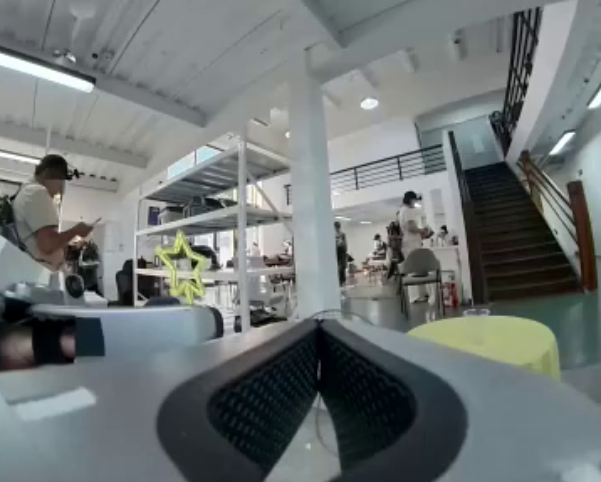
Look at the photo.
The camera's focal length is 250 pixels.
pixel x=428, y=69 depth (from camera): 6.1 m
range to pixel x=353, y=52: 1.6 m
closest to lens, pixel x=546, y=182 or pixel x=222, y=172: pixel x=222, y=172
